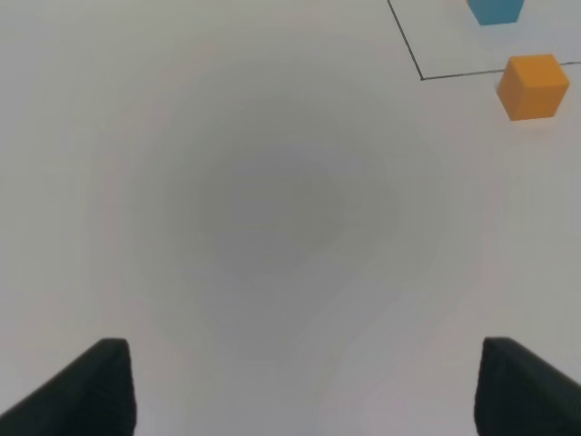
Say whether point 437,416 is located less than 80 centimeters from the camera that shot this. Yes
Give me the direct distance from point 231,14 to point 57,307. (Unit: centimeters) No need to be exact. Approximately 36 centimeters
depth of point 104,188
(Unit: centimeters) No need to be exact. Approximately 46 centimeters
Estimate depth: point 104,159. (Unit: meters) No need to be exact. Approximately 0.48 meters
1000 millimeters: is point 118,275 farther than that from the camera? No
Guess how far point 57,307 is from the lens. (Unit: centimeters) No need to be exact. Approximately 39 centimeters
